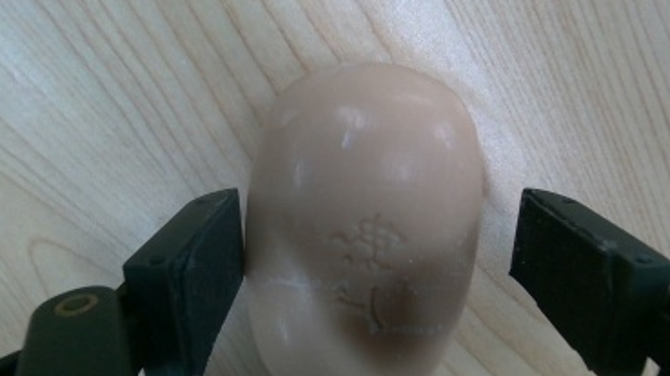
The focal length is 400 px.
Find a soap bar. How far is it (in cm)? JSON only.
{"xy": [367, 188], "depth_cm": 7.5}
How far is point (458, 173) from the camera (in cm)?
7.9
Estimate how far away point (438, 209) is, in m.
0.08
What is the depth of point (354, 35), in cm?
9.9
